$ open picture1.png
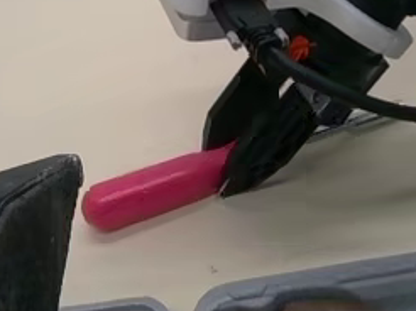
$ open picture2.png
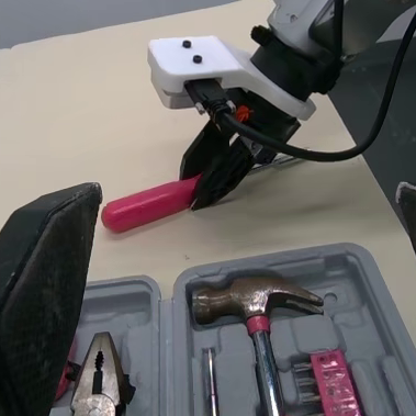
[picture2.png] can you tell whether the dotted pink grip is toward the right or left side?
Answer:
Left
